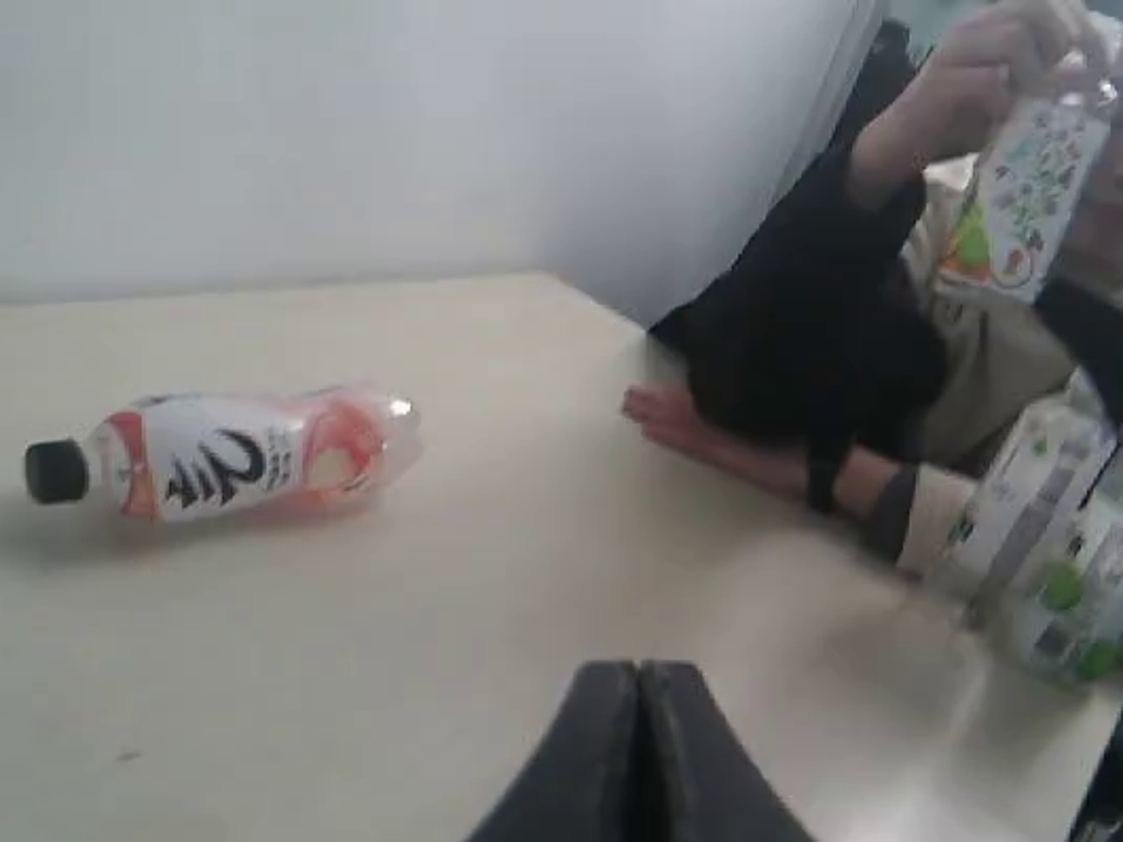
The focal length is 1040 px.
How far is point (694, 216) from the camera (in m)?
1.377
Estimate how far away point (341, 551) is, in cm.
57.5
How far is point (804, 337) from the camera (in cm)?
79.8
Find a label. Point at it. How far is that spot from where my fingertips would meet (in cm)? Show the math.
Where the fingertips would meet: at (651, 738), depth: about 12.0 cm
Label: at (1028, 180), depth: about 50.1 cm
Forward = object depth - fingertip depth = 50.1 - 12.0 = 38.1 cm
Right of the fingertips: about 18.6 cm
Down from the fingertips: about -16.5 cm
Total distance = sqrt(forward^2 + right^2 + down^2) = sqrt(38.1^2 + 18.6^2 + (-16.5)^2) = 45.5 cm
